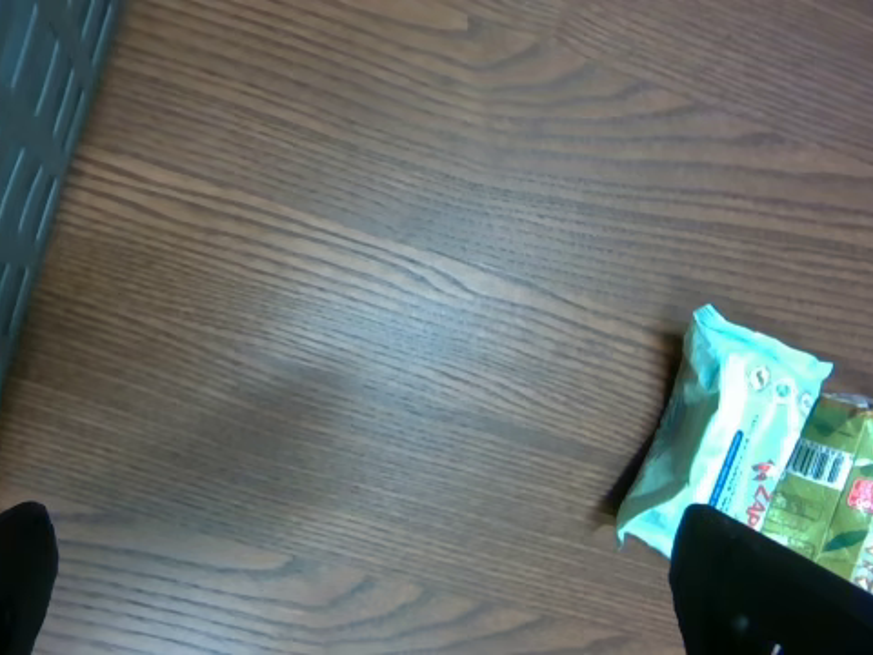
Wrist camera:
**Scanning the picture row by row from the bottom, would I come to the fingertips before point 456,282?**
yes

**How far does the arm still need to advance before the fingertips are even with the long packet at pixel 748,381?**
0.171 m

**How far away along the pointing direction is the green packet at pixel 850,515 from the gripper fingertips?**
0.151 m

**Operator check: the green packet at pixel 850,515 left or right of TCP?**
right

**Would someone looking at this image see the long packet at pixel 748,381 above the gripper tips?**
yes

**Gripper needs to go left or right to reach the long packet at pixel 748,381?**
right

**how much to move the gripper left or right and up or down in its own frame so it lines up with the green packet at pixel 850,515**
right: 0.248 m / down: 0.140 m

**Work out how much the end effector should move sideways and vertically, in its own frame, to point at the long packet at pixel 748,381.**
right: 0.189 m / down: 0.074 m

